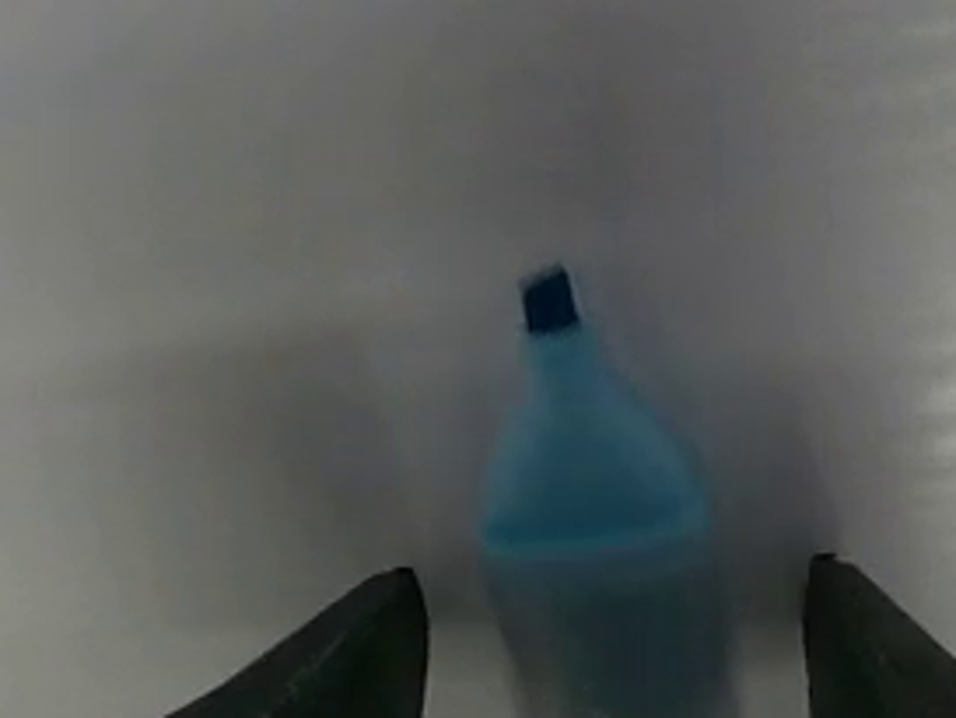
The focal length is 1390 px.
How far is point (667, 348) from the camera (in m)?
0.14
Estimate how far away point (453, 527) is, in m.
0.15
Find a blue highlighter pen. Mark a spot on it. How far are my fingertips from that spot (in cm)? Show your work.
Where the fingertips would meet: pixel (613, 595), depth ≈ 14.9 cm
Blue highlighter pen: pixel (604, 579), depth ≈ 14.2 cm
Ahead = object depth - fingertip depth = 14.2 - 14.9 = -0.7 cm
Right of the fingertips ≈ -0.1 cm
Down from the fingertips ≈ -0.2 cm
Total distance = √(ahead² + right² + down²) = √((-0.7)² + (-0.1)² + (-0.2)²) = 0.7 cm
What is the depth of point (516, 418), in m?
0.14
